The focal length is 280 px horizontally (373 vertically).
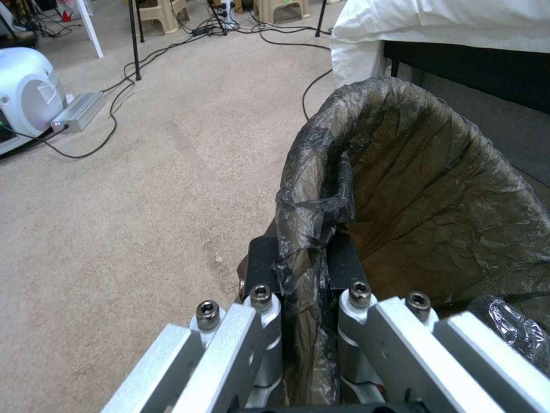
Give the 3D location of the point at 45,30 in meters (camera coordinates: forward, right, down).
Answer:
(2.220, -1.843, -1.082)

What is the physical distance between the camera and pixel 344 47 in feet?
2.987

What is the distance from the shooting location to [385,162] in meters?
0.190

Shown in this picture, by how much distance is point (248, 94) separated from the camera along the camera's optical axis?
4.274 feet

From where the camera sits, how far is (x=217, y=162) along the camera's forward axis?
3.268 feet

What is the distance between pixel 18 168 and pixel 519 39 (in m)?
1.624

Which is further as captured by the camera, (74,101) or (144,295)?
(74,101)

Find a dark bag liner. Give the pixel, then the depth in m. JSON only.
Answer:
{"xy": [429, 189], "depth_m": 0.196}

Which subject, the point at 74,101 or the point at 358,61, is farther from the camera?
the point at 74,101

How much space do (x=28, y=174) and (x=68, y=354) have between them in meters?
0.746

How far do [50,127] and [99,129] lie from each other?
0.729 ft

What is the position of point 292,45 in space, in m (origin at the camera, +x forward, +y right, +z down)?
(1.655, 0.109, -0.732)

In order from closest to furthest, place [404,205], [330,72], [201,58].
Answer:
[404,205]
[330,72]
[201,58]

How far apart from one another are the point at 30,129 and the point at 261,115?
0.962 meters

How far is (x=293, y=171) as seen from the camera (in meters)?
0.134

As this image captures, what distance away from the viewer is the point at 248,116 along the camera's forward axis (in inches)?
46.50

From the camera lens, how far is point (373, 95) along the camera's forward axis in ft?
0.548

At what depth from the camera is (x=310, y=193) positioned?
126mm
